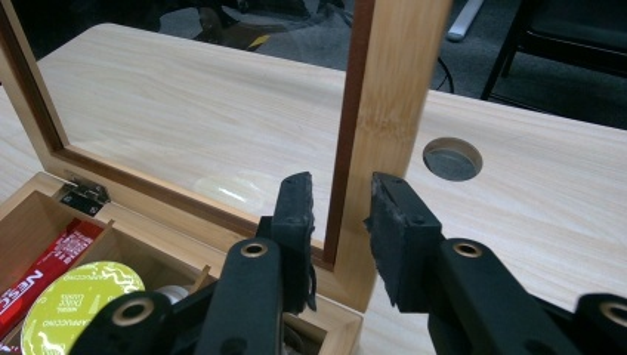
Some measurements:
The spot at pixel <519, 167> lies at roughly 270 millimeters from the camera.
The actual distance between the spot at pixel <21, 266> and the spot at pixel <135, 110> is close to 201 millimeters.
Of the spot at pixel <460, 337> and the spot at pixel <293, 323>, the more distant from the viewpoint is the spot at pixel <293, 323>.
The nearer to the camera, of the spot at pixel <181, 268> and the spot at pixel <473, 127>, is the spot at pixel <181, 268>.
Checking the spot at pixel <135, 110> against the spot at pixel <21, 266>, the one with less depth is the spot at pixel <21, 266>.
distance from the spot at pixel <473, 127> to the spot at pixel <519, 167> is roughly 55 millimeters
